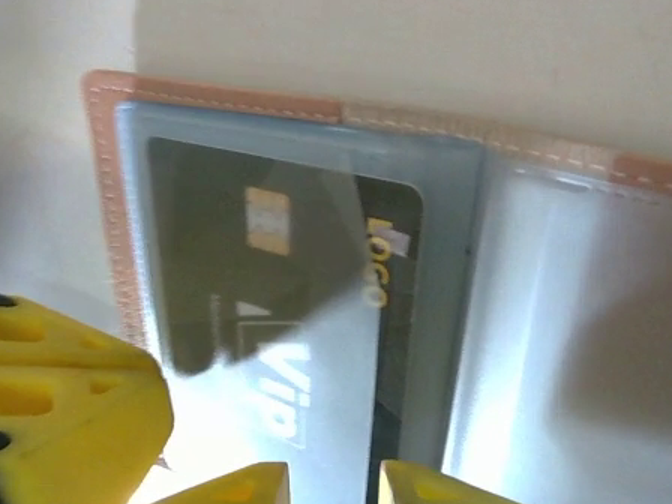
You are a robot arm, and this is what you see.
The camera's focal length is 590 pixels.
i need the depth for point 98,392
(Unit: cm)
Looks like 11.0cm.
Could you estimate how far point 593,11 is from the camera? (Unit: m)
Approximately 0.076m.
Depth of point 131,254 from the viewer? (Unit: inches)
About 5.5in from the camera.
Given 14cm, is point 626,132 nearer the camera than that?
yep
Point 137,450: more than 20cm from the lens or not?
nope
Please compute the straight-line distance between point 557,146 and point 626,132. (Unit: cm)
About 0.9cm apart.
